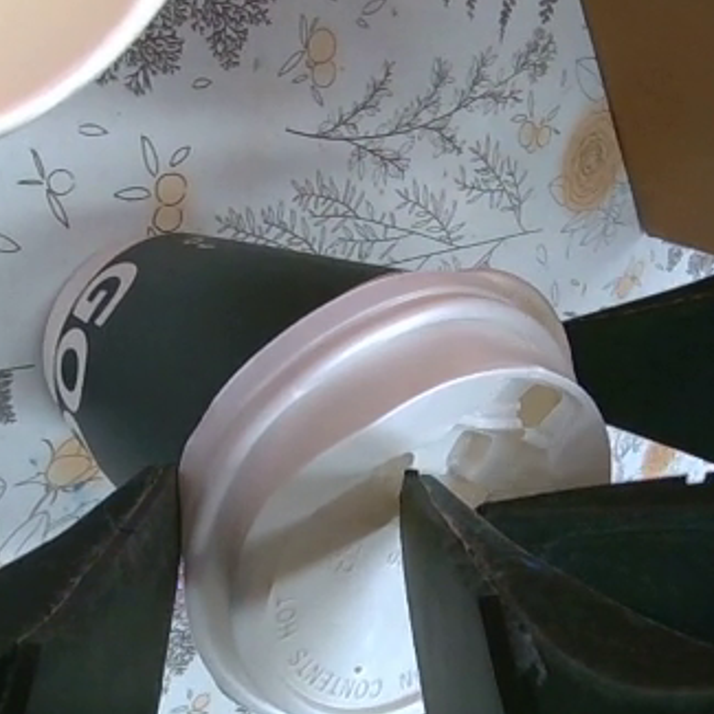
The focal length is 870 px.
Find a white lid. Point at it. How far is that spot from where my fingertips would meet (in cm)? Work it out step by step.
Where the fingertips would meet: pixel (291, 490), depth ≈ 14.9 cm
White lid: pixel (440, 376), depth ≈ 13.2 cm
Forward = object depth - fingertip depth = 13.2 - 14.9 = -1.7 cm
Right of the fingertips ≈ 2.3 cm
Down from the fingertips ≈ -1.9 cm
Total distance = √(forward² + right² + down²) = √((-1.7)² + 2.3² + (-1.9)²) = 3.4 cm
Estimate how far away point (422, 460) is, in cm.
14.1
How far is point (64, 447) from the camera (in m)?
0.241
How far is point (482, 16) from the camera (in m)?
0.279
